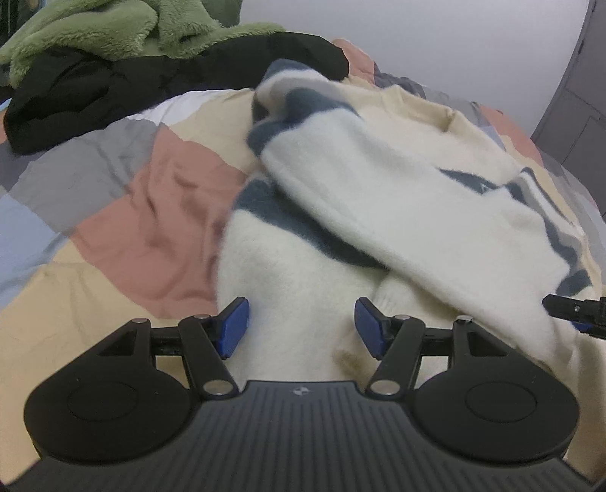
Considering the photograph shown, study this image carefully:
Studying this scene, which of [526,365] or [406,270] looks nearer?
[526,365]

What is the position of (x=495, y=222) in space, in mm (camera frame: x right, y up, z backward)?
(192, 17, -238)

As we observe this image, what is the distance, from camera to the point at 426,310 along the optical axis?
6.65 inches

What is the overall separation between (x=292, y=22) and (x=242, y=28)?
4.054ft

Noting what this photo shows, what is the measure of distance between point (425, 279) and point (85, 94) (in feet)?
1.407

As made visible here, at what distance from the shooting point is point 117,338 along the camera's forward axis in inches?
3.04

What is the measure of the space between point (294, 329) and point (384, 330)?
0.183 feet

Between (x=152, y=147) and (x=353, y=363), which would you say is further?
(x=152, y=147)

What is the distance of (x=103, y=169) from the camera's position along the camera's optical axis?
246 mm

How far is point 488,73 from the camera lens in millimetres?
1270

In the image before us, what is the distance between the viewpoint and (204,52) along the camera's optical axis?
14.37 inches

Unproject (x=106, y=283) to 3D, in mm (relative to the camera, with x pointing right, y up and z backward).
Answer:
(-144, -32, -172)

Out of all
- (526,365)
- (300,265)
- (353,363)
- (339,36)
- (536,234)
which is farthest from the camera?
(339,36)

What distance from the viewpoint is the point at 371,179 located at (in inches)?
8.58

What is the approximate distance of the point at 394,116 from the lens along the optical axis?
1.340 ft

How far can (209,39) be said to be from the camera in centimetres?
38.1

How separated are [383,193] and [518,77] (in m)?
1.940

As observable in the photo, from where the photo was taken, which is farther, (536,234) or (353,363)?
(536,234)

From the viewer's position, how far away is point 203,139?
0.970ft

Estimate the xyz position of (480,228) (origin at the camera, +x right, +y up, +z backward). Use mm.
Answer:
(163, 10, -226)

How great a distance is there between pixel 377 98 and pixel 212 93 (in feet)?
0.848

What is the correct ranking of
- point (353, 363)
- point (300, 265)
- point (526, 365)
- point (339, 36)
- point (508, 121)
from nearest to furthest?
point (526, 365) → point (353, 363) → point (300, 265) → point (508, 121) → point (339, 36)

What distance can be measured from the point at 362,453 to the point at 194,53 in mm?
510
